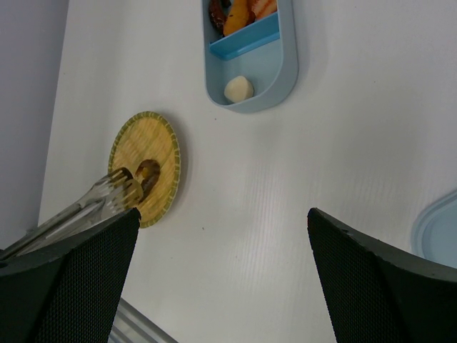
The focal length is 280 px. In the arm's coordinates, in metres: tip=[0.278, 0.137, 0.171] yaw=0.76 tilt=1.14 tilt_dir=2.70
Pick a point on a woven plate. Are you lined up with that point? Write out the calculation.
Woven plate: pixel (146, 137)
Going straight down, the gripper lands at: (322, 212)
Error right in the picture ~ -0.267 m
Error up in the picture ~ 0.116 m
Picture right, in the arm's axes = (cos(yaw), sin(yaw)) = (cos(0.76), sin(0.76)) = (0.725, 0.689)
Picture up, in the arm's axes = (-sin(yaw), cos(yaw)) = (-0.689, 0.725)
Move = error right * picture right + error up * picture up = -0.267 * (0.725, 0.689) + 0.116 * (-0.689, 0.725) = (-0.273, -0.100) m
Target = tip + move = (0.278, 0.137) + (-0.273, -0.100) = (0.005, 0.037) m
Distance to move = sqrt((-0.273)**2 + (-0.100)**2) = 0.291 m
Lined up (within 0.02 m)? 0.291 >= 0.02, so no
